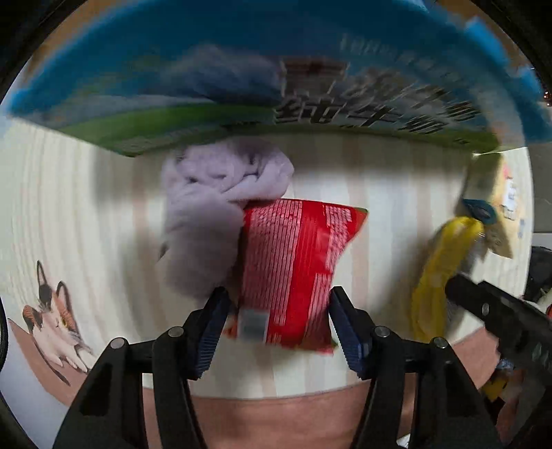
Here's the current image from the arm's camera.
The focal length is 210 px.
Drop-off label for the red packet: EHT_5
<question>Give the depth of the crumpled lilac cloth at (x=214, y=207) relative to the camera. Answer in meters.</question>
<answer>0.101</answer>
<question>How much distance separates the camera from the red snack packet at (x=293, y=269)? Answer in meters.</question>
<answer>0.110</answer>
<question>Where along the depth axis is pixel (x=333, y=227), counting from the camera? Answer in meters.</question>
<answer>0.109</answer>
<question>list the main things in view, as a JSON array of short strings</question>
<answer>["red shiny packet", "crumpled lilac item", "yellow item", "small box-like item", "blue-edged object across the top", "black gripper fingers", "light surface with a cartoon animal print"]</answer>
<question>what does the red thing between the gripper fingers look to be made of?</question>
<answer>It looks like shiny plastic or foil wrapping.</answer>
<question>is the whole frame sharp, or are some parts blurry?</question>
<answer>some parts blurry</answer>
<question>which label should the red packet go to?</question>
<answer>The red packet should go to EHT_5.</answer>
